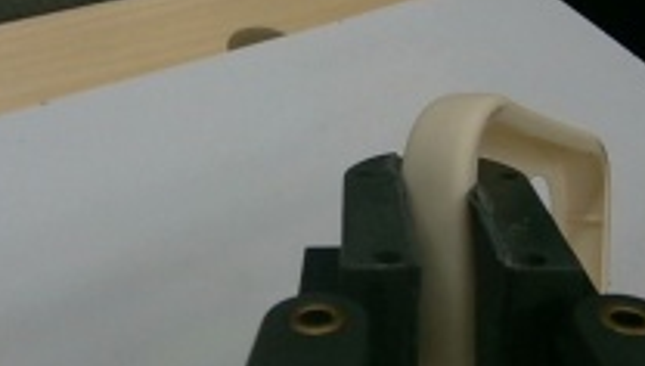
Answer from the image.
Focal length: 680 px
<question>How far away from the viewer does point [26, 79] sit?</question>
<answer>about 39.9cm</answer>
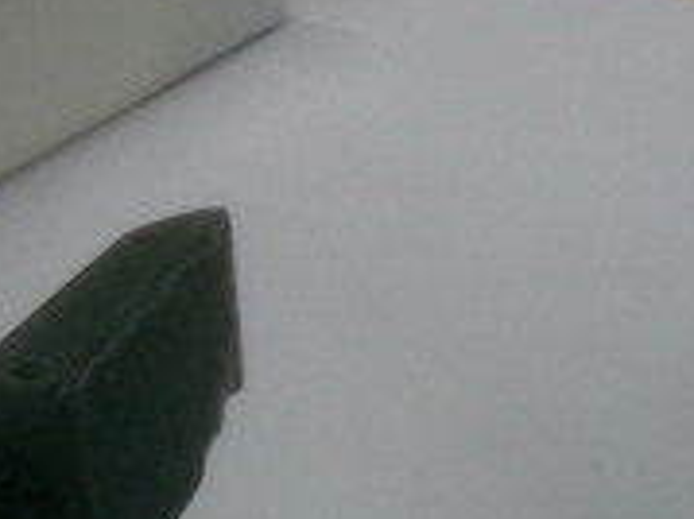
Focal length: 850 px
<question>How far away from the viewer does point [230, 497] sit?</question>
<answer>about 25.3cm</answer>
